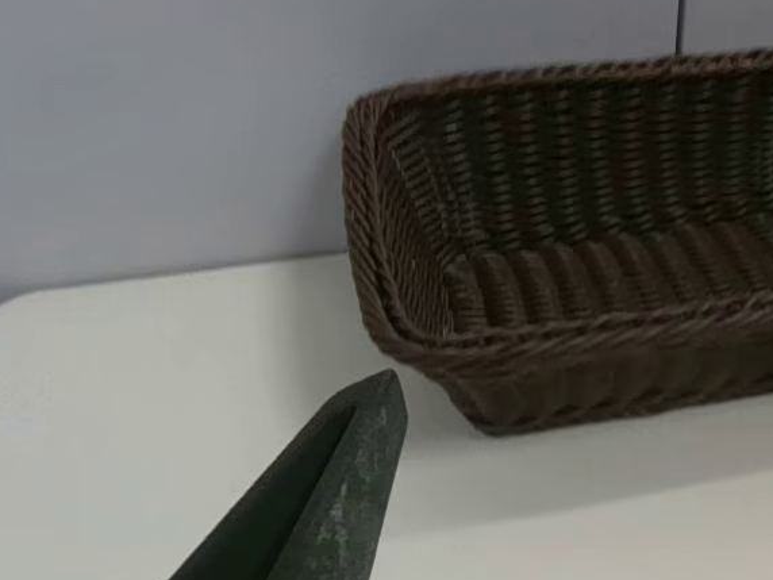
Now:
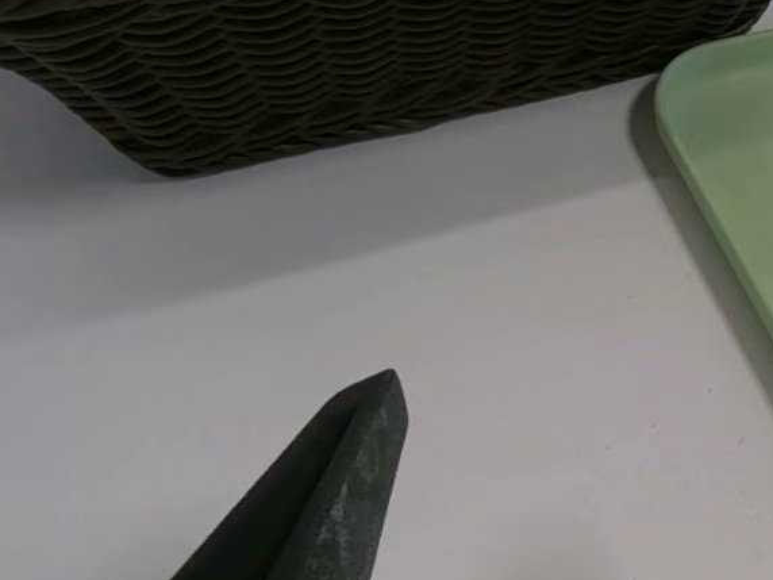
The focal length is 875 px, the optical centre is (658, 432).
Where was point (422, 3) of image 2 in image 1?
[677, 357]
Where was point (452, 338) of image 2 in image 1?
[667, 566]
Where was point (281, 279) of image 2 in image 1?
[558, 513]
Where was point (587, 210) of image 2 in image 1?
[761, 483]
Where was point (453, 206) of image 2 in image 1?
[671, 473]
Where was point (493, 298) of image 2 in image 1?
[696, 540]
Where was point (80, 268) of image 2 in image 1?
[433, 493]
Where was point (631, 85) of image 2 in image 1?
out of view
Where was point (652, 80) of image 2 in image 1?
out of view
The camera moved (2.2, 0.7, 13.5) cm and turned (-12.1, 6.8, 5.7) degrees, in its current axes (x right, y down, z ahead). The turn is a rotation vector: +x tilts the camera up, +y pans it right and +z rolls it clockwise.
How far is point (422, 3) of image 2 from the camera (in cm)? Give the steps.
In image 1: (677, 357)
Lens distortion: small
Without the rotation = (677, 357) rotated by (12.1, -6.8, -5.7) degrees = (554, 167)
Shift in y = 167 − 3 = 164 px
Pixels from centre = 167 − 432 = -265 px
Depth = (focal length × move down − pixels from centre × move ahead) / shift = (875 × 0.7 − (-265) × 13.5) / 164 = (612.5 − (-3577.5)) / 164 = 4190 / 164 = 25.5 cm
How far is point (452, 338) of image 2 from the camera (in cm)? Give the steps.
In image 1: (667, 566)
Lens distortion: small
Without the rotation = (667, 566) rotated by (12.1, -6.8, -5.7) degrees = (567, 384)
Shift in x = 567 − 452 = 115 px
Pixels from centre = 567 − 658 = -91 px
Depth = (focal length × move right − pixels from centre × move ahead) / shift = (875 × 2.2 − (-91) × 13.5) / 115 = (1925 − (-1228.5)) / 115 = 3153.5 / 115 = 27.4 cm
